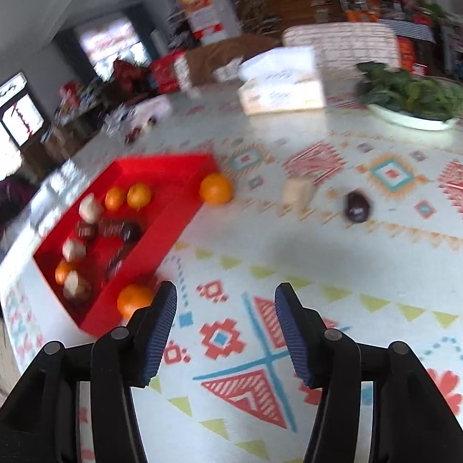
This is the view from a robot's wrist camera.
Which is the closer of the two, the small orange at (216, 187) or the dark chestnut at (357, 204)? The dark chestnut
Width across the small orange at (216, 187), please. 3.5 centimeters
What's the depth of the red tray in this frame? 33.2 centimeters
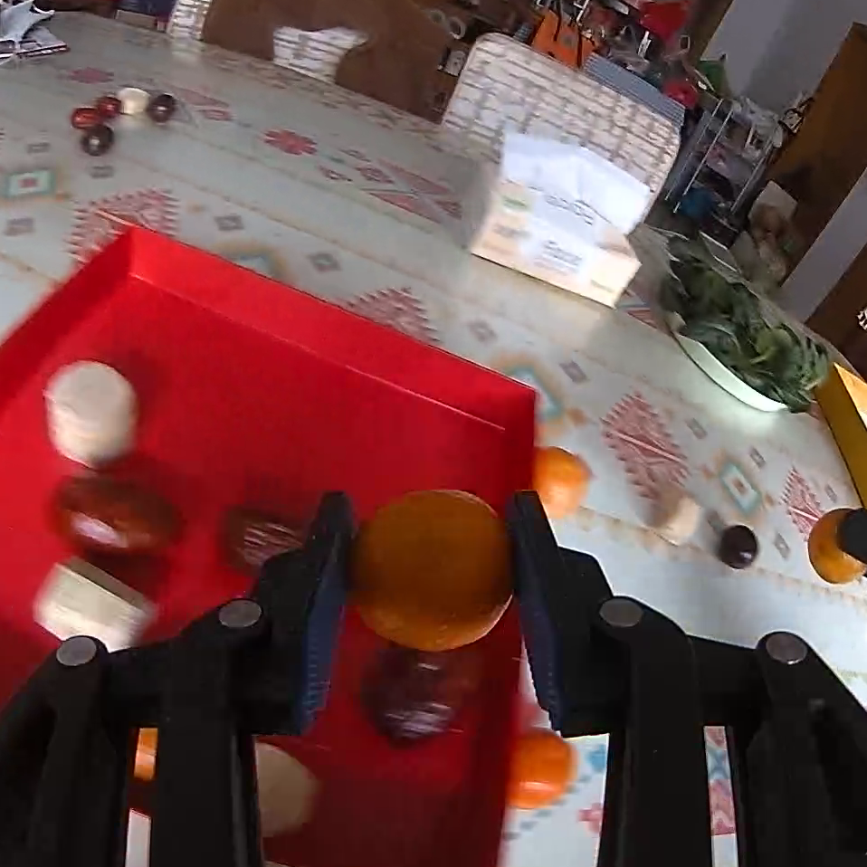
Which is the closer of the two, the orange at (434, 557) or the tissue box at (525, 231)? The orange
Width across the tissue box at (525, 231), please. 5.8 centimeters
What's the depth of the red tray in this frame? 25.9 centimeters
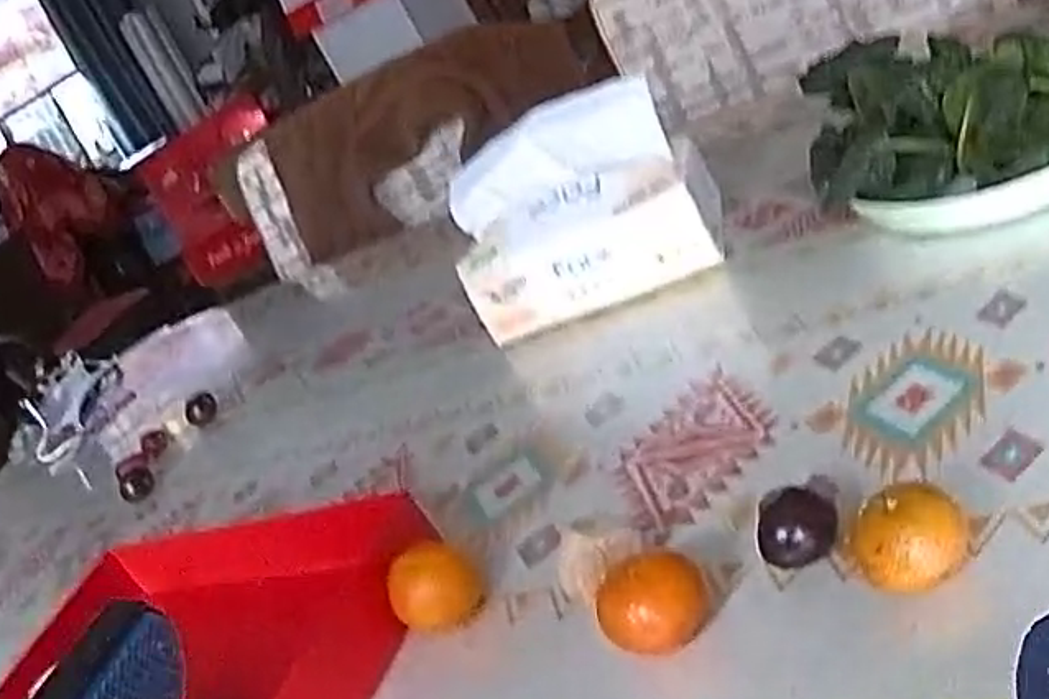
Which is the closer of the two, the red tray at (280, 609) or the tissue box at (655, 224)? The red tray
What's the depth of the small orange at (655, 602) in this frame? 30.0 centimeters
